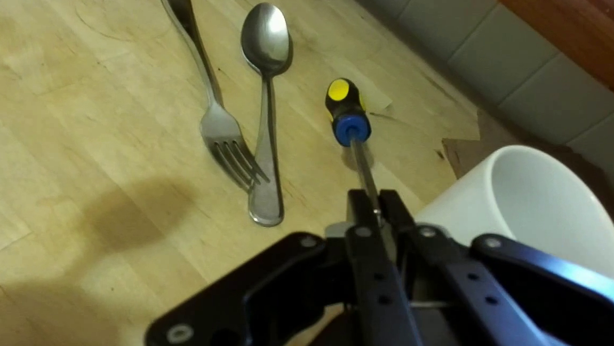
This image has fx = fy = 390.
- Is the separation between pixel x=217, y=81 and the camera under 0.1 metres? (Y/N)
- N
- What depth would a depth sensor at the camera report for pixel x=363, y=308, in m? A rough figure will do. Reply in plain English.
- Roughly 0.08 metres.
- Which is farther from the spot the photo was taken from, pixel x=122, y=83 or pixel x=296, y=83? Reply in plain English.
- That's pixel x=296, y=83.
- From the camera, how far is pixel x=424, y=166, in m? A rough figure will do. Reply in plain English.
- 0.33 metres from the camera.
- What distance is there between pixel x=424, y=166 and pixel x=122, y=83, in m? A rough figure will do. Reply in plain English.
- 0.24 metres or so.
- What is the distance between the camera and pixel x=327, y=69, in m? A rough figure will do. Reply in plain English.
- The camera is 0.35 metres from pixel x=327, y=69.
